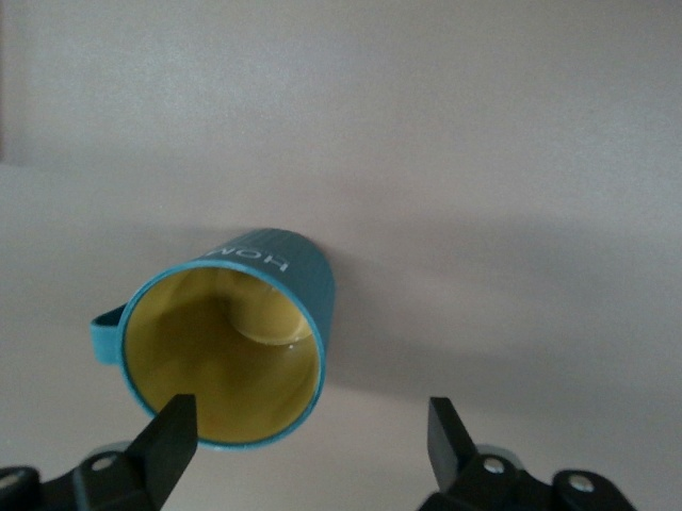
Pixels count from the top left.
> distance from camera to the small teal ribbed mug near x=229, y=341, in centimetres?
24.0
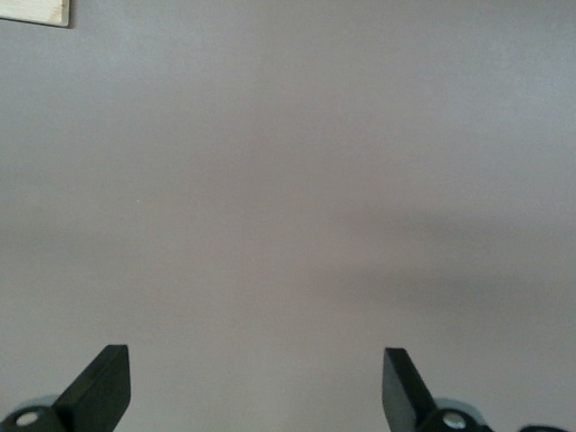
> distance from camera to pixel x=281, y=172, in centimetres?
54.9
